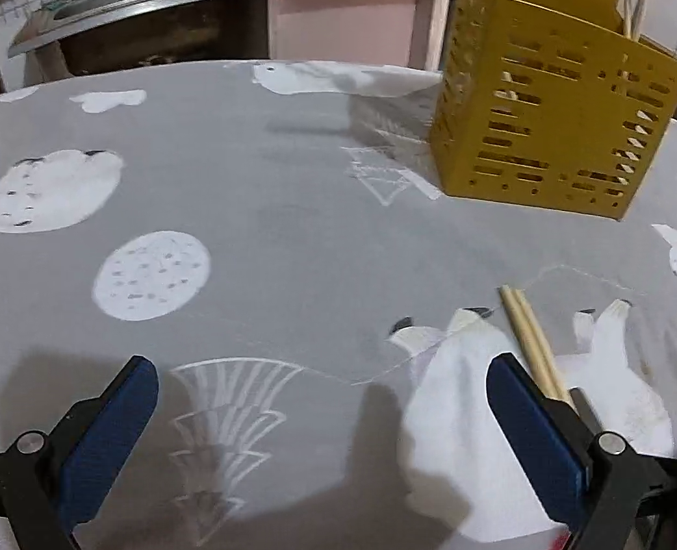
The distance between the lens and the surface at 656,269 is 8.5in.
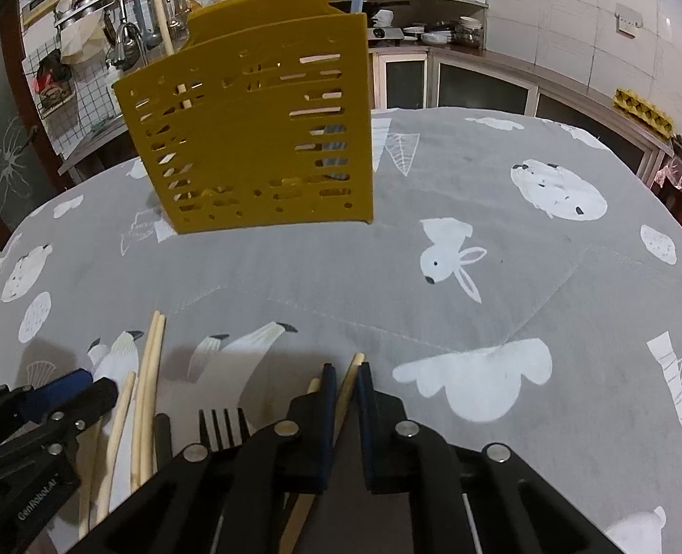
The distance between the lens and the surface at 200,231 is 8.0in.
